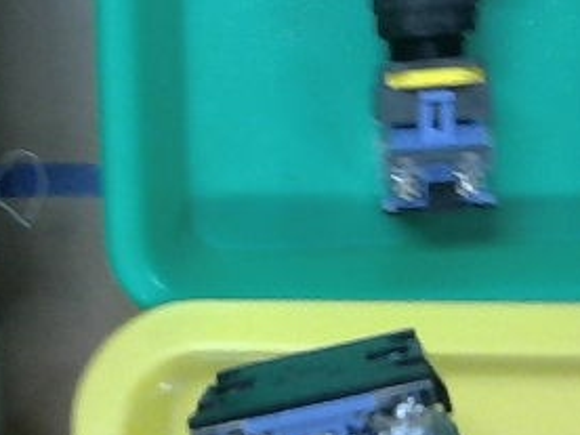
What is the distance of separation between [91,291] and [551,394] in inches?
5.61

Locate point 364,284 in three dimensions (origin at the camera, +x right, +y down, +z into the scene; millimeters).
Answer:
(21, 19, 275)

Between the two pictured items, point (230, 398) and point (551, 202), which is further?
point (551, 202)

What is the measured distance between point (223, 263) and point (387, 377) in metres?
0.151

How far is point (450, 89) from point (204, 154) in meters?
0.077

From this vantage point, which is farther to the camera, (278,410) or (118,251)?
(118,251)

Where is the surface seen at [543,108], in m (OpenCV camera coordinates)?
(0.074, -0.032, 0.285)

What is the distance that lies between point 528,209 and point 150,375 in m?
0.120

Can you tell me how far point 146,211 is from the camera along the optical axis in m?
0.271

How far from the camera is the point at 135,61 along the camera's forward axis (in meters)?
0.264

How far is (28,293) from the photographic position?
0.973ft

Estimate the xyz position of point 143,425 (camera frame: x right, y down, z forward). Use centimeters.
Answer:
(-4.2, 6.0, 28.4)

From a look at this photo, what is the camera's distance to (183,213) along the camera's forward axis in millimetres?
288

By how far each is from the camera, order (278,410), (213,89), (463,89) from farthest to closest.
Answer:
(213,89) → (463,89) → (278,410)

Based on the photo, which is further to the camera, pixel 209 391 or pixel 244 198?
pixel 244 198

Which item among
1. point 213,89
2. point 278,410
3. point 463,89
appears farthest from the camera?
point 213,89

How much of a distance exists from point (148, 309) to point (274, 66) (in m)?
0.079

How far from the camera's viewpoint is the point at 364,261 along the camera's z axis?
28.4 cm

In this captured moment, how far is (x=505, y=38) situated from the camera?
0.282m

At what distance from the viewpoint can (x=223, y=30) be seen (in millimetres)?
282

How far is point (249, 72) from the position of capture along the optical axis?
0.932ft

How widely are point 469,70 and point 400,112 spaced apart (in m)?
0.020

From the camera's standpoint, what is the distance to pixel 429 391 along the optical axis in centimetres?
13.4
